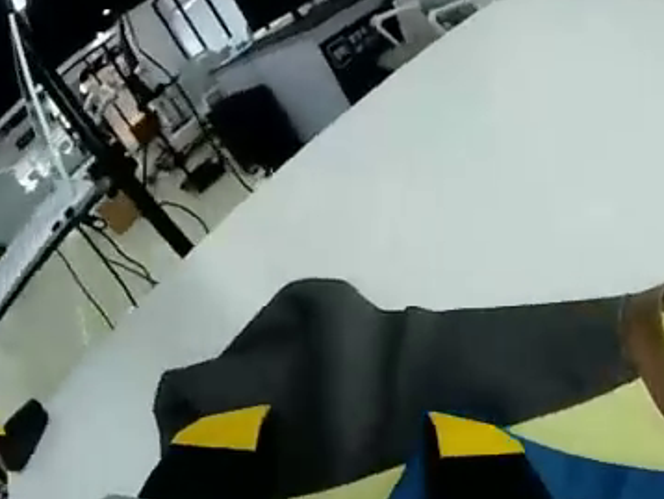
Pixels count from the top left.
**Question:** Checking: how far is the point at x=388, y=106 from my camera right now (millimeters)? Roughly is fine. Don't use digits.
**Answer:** Four hundred seventy-five millimetres.

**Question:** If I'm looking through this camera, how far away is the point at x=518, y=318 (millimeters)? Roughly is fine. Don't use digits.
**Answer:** One hundred eighty-five millimetres.

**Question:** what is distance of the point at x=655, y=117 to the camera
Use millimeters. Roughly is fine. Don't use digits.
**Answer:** Two hundred twenty-nine millimetres.

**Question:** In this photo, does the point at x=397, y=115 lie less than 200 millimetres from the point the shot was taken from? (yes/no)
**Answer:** No.

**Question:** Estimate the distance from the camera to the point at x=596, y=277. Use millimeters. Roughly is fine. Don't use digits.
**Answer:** One hundred seventy-nine millimetres.

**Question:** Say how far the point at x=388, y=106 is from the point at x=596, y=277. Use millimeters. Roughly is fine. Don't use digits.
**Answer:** Three hundred sixty-four millimetres.

